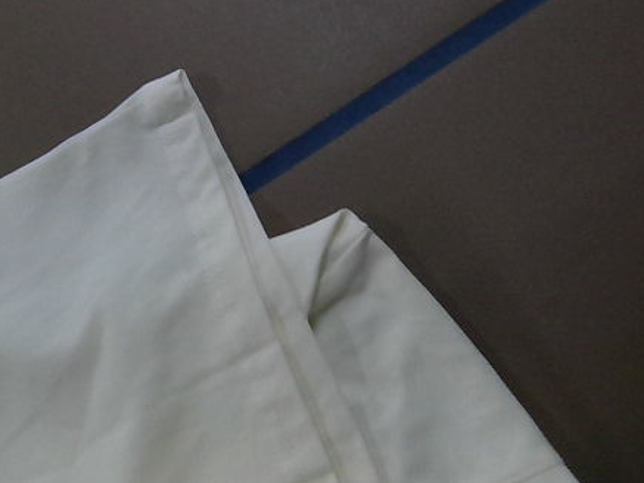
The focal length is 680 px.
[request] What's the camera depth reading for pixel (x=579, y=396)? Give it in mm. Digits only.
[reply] 257
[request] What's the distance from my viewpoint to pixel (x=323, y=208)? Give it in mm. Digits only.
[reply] 279
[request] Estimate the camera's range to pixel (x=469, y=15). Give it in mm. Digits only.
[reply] 280
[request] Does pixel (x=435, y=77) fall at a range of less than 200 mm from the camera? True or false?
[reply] false
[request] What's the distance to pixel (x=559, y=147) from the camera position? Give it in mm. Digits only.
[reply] 269
